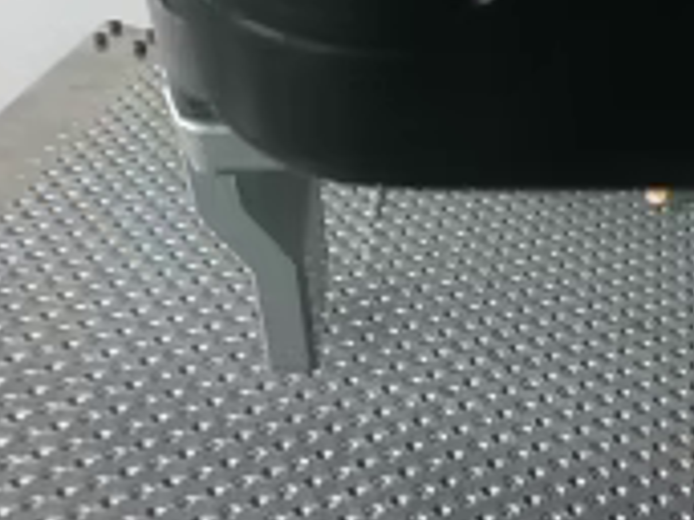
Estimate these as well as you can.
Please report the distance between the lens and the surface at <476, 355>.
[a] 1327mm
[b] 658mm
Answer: [b] 658mm
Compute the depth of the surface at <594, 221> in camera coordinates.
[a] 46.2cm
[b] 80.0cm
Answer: [b] 80.0cm
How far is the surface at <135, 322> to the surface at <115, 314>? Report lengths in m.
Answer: 0.012m.
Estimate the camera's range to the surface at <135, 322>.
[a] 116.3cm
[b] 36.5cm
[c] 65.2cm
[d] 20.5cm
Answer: [c] 65.2cm
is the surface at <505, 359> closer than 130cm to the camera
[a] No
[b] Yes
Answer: [b] Yes
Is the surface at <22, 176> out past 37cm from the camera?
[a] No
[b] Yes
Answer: [b] Yes
